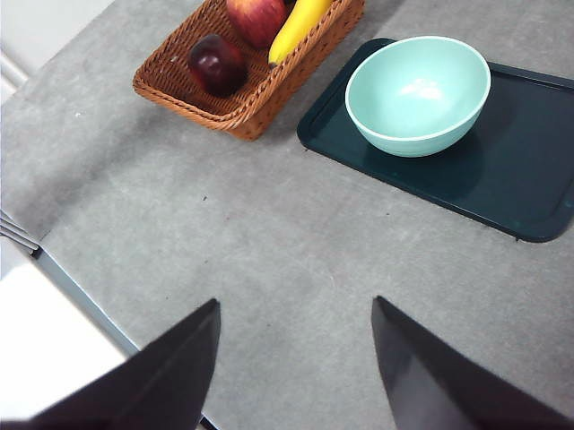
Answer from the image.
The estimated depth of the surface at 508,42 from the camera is 0.419 m.
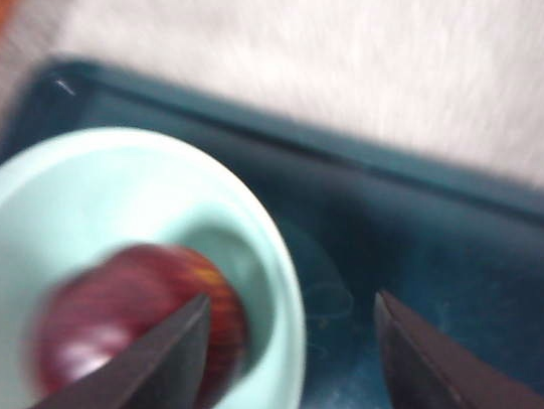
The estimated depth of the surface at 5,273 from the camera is 0.161 m.
